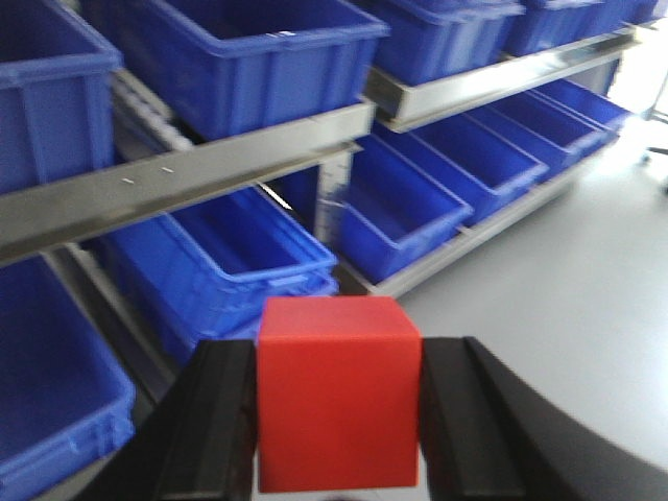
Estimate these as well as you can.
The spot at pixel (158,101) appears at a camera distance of 86 cm.
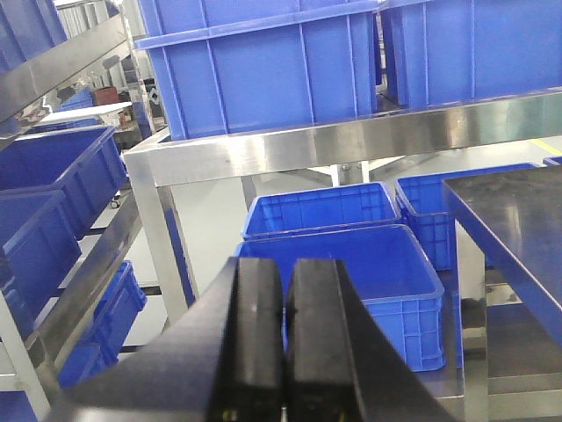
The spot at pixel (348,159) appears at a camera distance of 62 cm.
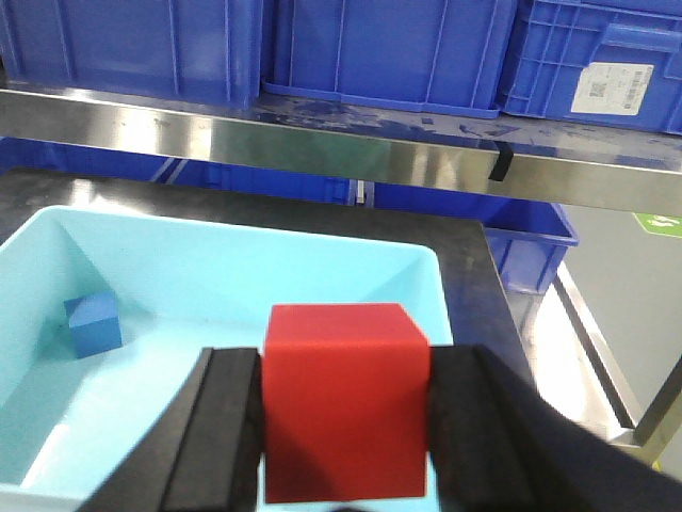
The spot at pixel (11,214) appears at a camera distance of 58 cm.
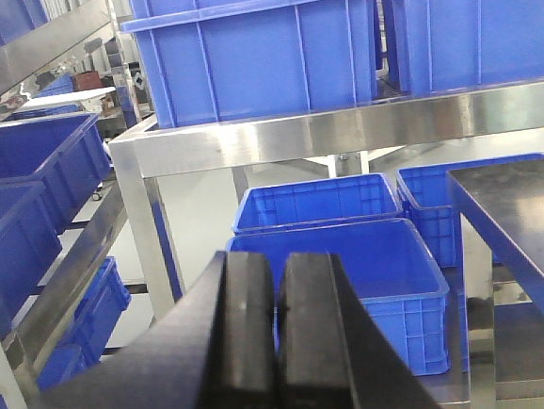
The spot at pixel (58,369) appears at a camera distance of 103 cm.
